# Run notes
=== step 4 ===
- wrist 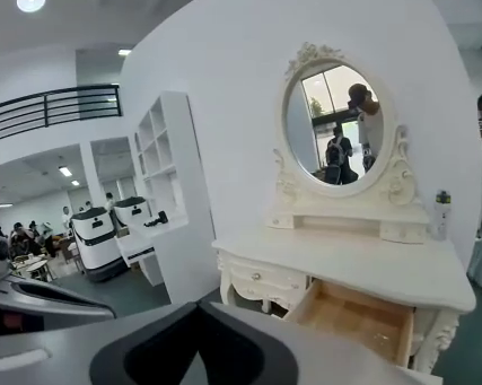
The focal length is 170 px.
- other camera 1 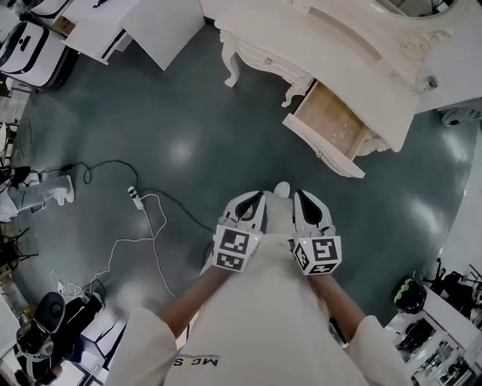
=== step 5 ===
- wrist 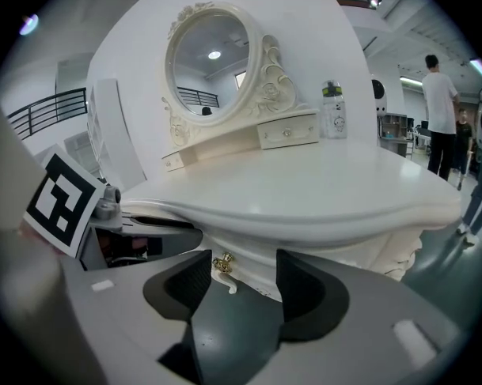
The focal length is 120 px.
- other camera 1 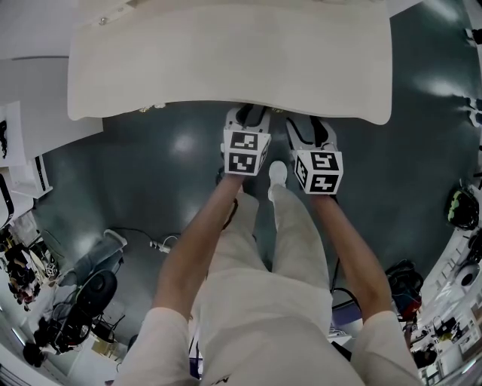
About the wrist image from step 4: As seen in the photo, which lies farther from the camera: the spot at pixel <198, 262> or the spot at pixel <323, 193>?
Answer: The more distant is the spot at pixel <198, 262>.
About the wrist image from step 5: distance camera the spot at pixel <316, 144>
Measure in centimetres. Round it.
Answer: Roughly 27 cm from the viewpoint.
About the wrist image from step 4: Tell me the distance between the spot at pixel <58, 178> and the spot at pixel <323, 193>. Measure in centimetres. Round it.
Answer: Somewhere around 493 cm.
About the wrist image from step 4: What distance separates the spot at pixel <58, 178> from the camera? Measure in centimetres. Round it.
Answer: 260 cm, roughly.
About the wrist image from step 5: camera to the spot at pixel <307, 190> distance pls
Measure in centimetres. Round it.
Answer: I'd say 10 cm.
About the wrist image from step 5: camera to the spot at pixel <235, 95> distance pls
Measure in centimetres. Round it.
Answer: The spot at pixel <235, 95> sits about 38 cm away.
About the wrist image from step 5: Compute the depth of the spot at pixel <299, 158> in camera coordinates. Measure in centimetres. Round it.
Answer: About 16 cm.
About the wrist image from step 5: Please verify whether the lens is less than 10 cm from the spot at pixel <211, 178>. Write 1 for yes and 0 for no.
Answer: 0
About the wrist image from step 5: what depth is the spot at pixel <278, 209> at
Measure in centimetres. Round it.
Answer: I'd estimate 9 cm.
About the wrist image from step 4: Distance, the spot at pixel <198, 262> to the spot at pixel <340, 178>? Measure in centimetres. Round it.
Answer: Straight line: 123 cm.
